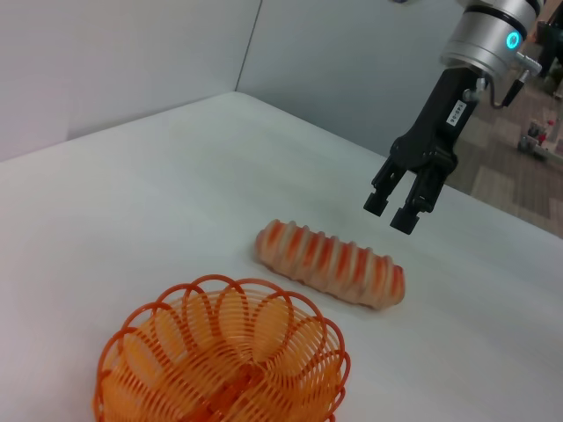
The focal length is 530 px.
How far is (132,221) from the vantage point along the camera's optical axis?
1.586 feet

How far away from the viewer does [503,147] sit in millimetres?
3236

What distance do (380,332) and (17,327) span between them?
279 millimetres

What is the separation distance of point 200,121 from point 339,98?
24.6 centimetres

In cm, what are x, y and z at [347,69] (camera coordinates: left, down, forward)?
(-10.9, -22.2, 82.5)

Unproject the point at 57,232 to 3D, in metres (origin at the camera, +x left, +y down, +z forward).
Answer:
(0.177, 0.015, 0.438)

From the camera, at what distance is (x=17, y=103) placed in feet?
1.567

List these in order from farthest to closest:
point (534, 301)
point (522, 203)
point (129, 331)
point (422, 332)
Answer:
point (522, 203) > point (534, 301) > point (422, 332) > point (129, 331)

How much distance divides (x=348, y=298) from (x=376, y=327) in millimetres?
34

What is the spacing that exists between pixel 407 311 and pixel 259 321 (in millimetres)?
179

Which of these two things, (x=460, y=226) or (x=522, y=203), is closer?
(x=460, y=226)

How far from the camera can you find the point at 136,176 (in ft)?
1.812

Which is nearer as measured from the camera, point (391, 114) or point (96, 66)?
point (96, 66)

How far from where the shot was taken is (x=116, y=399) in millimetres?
300

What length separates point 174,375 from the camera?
0.330 metres

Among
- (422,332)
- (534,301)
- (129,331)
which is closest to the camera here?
(129,331)

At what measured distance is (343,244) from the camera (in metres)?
0.494

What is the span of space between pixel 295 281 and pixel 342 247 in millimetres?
53

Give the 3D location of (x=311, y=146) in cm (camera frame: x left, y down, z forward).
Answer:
(-5.3, -9.8, 78.0)

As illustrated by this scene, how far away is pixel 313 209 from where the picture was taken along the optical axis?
0.611 metres

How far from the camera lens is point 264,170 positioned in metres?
0.659

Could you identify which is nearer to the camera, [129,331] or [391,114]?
[129,331]

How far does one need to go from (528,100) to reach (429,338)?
474.2 cm
